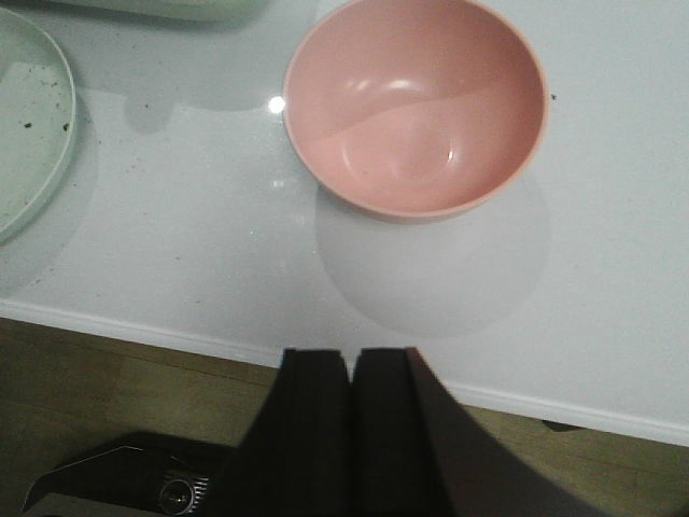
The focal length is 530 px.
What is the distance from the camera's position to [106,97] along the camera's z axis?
348 millimetres

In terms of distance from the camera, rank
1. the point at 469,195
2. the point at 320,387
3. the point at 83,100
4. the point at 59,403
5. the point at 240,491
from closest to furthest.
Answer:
the point at 240,491
the point at 320,387
the point at 469,195
the point at 83,100
the point at 59,403

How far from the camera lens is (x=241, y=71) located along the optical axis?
0.35m

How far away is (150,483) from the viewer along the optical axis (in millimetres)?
870

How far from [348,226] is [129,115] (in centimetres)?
16.0

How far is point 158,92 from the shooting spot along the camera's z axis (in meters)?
0.35

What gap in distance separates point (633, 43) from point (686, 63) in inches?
1.35

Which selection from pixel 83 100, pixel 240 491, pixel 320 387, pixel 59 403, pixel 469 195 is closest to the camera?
pixel 240 491

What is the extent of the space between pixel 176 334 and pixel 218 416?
0.78 m

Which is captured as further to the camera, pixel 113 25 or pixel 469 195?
pixel 113 25

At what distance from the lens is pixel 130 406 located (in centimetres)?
102.4

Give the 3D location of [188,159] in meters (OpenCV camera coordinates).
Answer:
(-0.095, -0.054, 0.332)

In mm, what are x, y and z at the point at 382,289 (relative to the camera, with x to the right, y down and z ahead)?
(24, 25, 302)

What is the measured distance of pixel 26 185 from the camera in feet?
1.08

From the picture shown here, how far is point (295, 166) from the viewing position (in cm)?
32.9

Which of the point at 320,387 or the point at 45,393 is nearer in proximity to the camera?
the point at 320,387

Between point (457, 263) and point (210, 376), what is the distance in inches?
32.86

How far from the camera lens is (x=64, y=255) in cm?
31.5

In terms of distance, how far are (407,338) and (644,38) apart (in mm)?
252

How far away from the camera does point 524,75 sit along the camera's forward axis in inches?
11.12

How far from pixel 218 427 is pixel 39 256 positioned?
770mm

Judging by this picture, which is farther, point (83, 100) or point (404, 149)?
point (83, 100)

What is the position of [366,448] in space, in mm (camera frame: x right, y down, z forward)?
(4, 31, 82)
